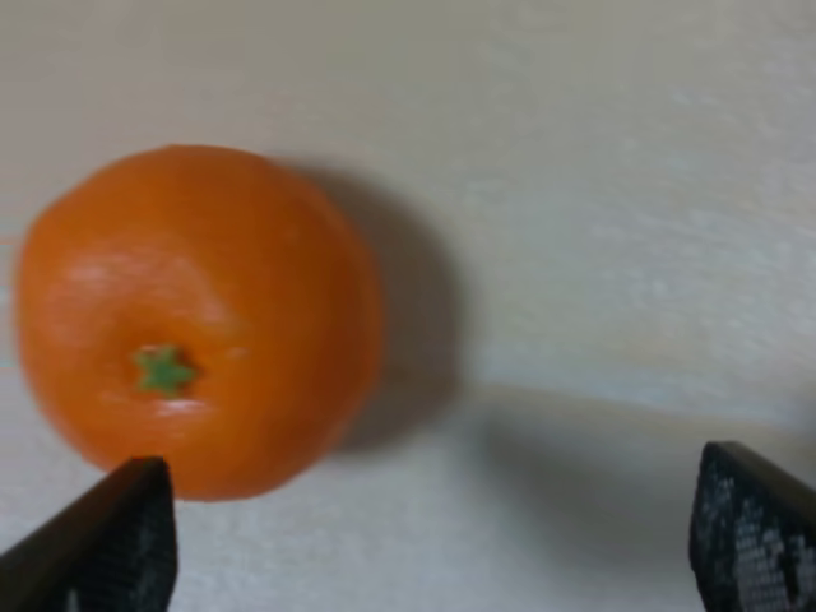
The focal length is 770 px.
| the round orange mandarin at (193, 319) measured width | 7.5 centimetres |
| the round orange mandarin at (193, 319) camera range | 14.2 centimetres |
